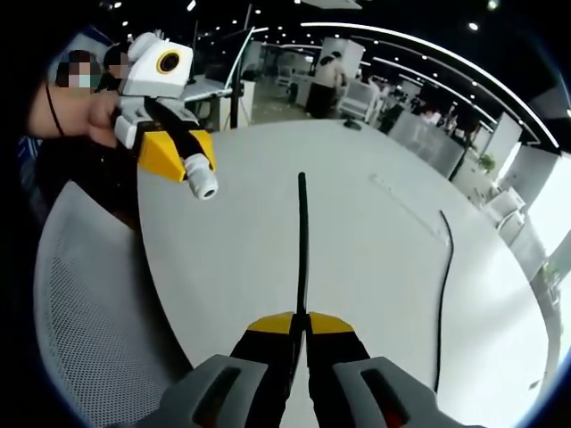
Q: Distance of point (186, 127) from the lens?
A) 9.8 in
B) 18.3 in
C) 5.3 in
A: C
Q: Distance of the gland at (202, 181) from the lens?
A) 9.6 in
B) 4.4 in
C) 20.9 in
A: B
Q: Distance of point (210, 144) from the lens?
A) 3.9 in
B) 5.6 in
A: B
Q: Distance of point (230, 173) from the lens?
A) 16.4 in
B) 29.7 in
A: A
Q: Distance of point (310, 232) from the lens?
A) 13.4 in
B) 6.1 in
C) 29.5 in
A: A
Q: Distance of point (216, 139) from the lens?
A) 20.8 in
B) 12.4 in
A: A
